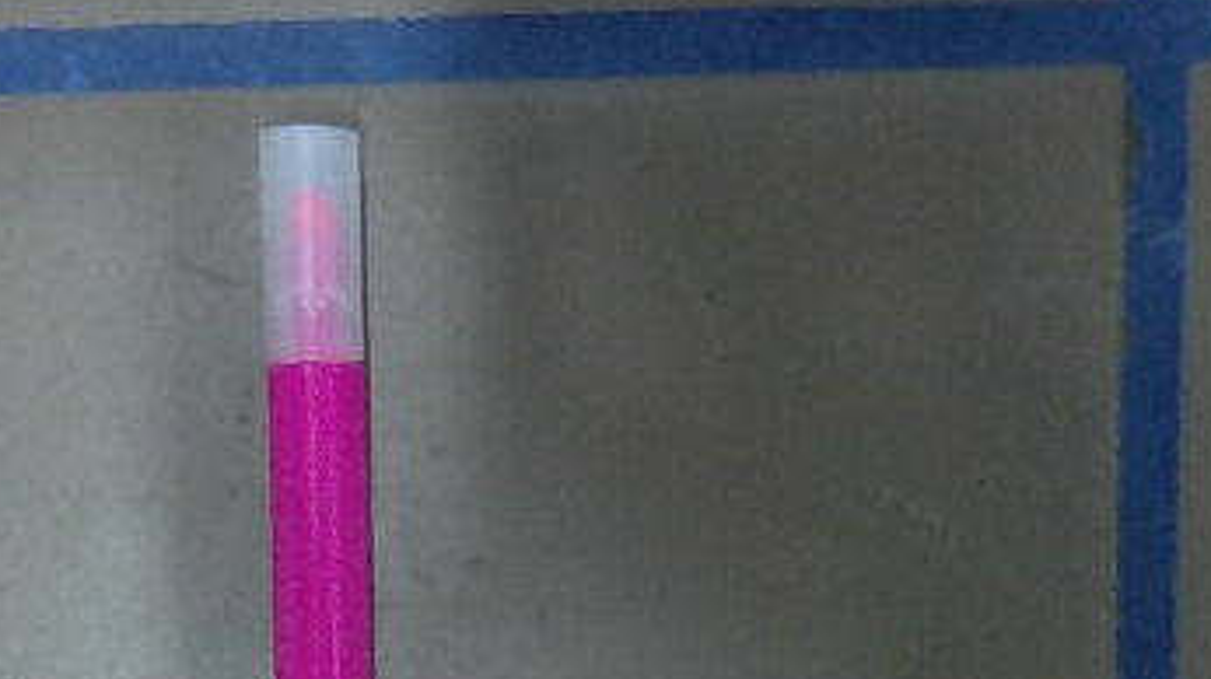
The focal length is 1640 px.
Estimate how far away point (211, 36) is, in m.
0.251
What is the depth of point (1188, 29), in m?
0.252
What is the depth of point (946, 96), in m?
0.254
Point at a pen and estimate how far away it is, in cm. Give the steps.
Pixel: (309, 162)
Endpoints: (273, 548), (367, 546)
Size in pixels = √((367 - 273)² + (548 - 546)²) = 94 px
Actual size ≈ 1.5 cm
Distance = focal length × actual size / size in pixels = 1640 × 1.5 / 94 = 26.2 cm
